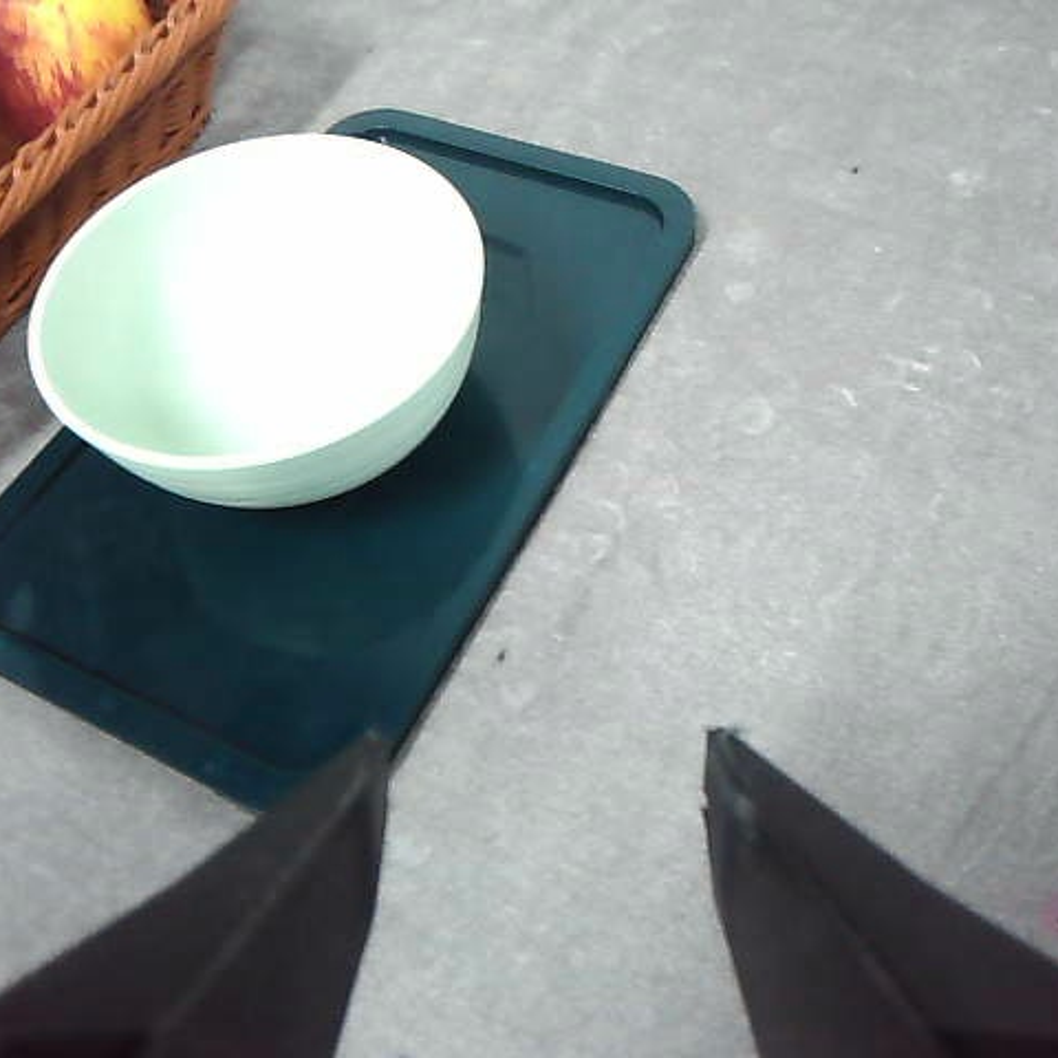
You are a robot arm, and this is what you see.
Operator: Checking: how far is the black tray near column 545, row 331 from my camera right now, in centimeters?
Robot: 35.3 centimeters
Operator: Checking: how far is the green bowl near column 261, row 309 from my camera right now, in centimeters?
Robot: 34.5 centimeters
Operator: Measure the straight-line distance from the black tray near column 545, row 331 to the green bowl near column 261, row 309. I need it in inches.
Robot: 3.9 inches
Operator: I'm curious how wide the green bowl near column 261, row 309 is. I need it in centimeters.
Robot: 13.2 centimeters
